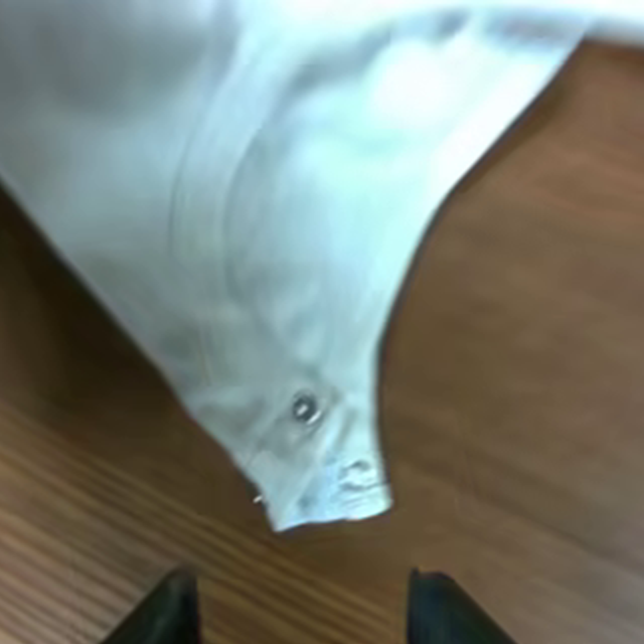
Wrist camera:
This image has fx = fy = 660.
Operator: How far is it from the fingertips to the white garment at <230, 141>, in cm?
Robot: 13.5
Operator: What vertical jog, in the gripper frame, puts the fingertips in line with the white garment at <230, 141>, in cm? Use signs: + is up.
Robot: 5.1
